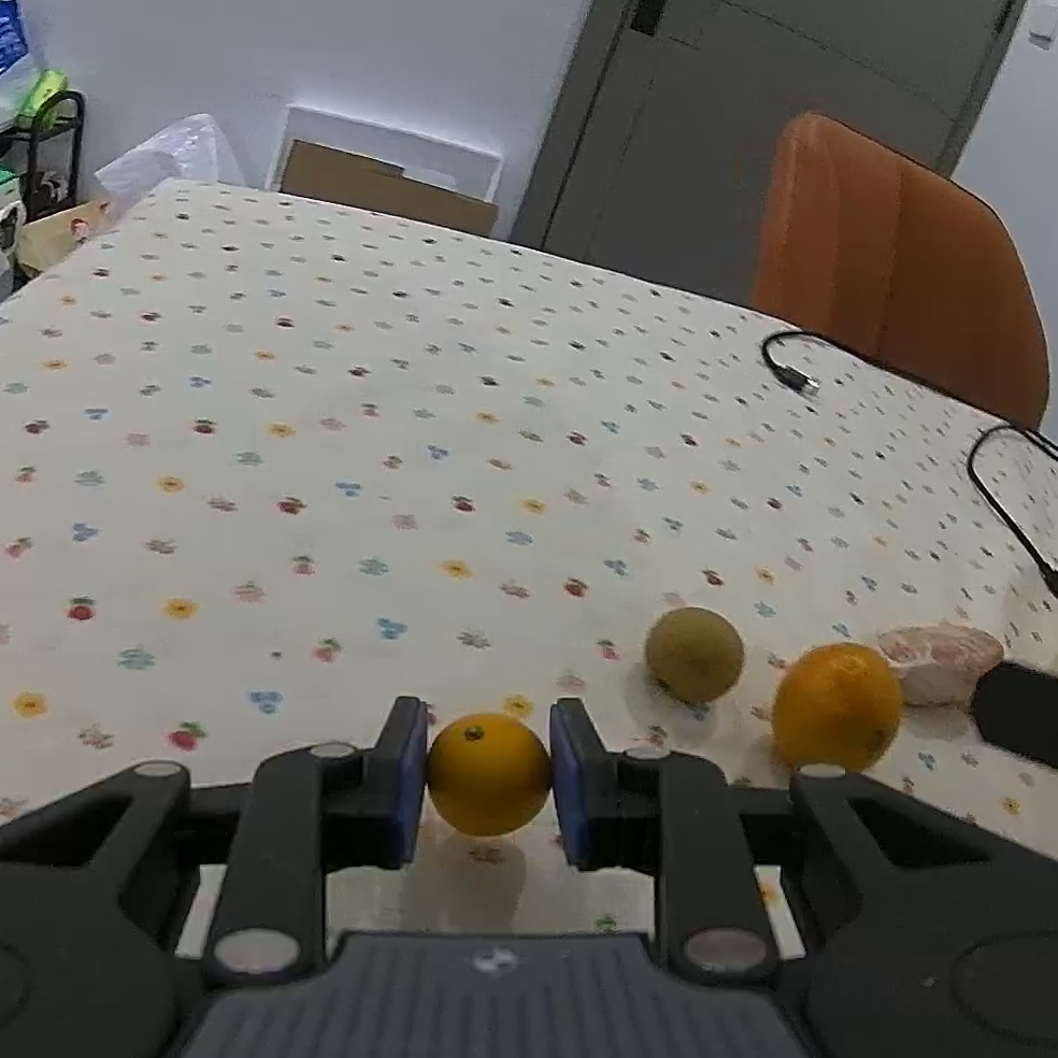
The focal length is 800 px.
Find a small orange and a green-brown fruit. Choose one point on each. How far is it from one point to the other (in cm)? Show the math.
Small orange: pixel (838, 695), depth ≈ 19.6 cm
Green-brown fruit: pixel (695, 652), depth ≈ 21.3 cm
Offset across the image ≈ 3.8 cm
Depth offset = 21.3 - 19.6 = 1.7 cm
Total distance = √(offset across the image² + depth offset²) = √(3.8² + 1.7²) = 4.2 cm
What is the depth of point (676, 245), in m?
1.657
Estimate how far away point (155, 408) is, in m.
0.255
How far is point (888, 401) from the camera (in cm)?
48.9
